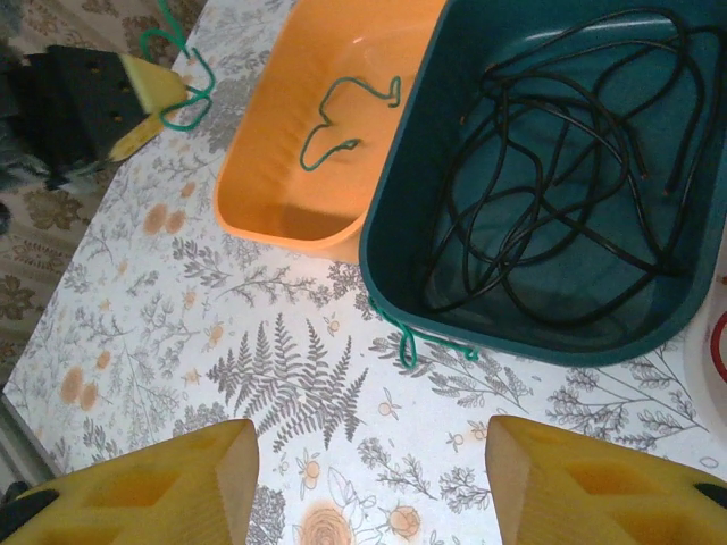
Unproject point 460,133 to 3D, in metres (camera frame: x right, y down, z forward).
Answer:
(0.066, -0.098, 0.312)

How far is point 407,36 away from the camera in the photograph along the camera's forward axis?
38.5 cm

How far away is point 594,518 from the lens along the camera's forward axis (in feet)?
0.182

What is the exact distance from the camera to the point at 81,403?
0.459 metres

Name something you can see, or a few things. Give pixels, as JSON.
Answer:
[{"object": "red cable", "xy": [715, 334]}]

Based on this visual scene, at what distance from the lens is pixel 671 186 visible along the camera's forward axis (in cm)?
23.7

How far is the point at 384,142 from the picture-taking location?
36.0cm

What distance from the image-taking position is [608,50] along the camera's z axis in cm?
28.4

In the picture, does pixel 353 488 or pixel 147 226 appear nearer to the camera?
pixel 353 488

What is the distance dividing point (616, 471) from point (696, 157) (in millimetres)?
231

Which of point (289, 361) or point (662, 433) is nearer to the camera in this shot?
point (662, 433)

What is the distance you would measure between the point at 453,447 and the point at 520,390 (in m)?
0.052

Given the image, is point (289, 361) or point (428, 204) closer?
point (428, 204)

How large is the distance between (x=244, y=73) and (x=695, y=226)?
18.71 inches

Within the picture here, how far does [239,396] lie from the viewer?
1.158ft

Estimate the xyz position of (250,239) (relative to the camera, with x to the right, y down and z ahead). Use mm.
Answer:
(-82, -23, 311)

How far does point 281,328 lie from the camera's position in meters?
0.355

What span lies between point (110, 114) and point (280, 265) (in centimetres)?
17.1
